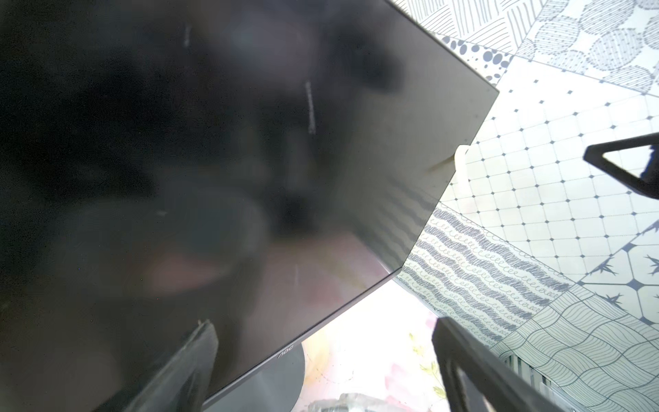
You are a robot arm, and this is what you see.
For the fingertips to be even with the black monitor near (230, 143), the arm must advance 6 cm.
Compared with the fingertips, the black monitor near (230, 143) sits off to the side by 5 cm to the left.
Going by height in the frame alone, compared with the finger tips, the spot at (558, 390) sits lower.
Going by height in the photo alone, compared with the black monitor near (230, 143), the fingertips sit lower.
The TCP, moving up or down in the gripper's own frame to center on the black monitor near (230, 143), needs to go 6 cm up.
